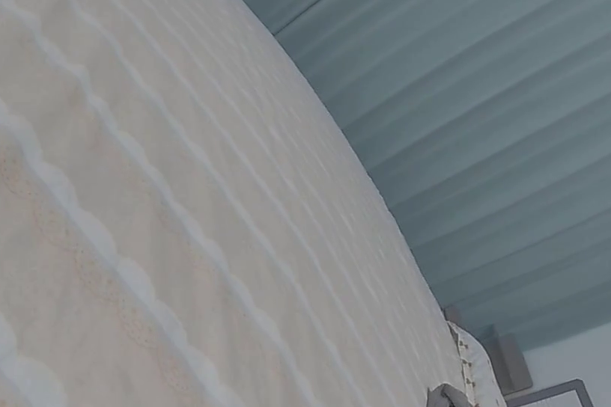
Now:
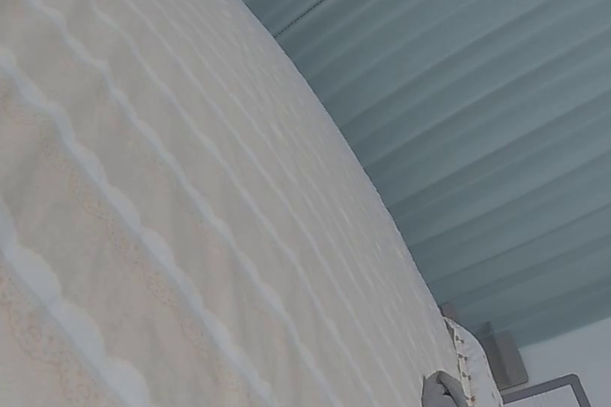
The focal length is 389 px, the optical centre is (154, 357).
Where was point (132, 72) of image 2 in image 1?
[114, 76]
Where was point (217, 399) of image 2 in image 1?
out of view
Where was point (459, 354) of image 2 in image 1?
[463, 360]
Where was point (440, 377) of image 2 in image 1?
[445, 390]
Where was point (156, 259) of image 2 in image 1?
[132, 294]
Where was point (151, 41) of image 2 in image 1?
[138, 42]
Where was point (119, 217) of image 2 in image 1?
[90, 247]
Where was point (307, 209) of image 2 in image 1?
[307, 219]
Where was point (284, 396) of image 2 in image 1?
out of view
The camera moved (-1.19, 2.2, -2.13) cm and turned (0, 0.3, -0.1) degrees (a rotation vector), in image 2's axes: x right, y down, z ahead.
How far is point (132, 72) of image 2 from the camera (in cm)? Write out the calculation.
Match in image 1: (114, 76)
Lens distortion: too large to triangulate
Depth: about 25.5 cm
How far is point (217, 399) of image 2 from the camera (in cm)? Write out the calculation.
Match in image 1: out of view, so can't triangulate
Depth: about 19.9 cm
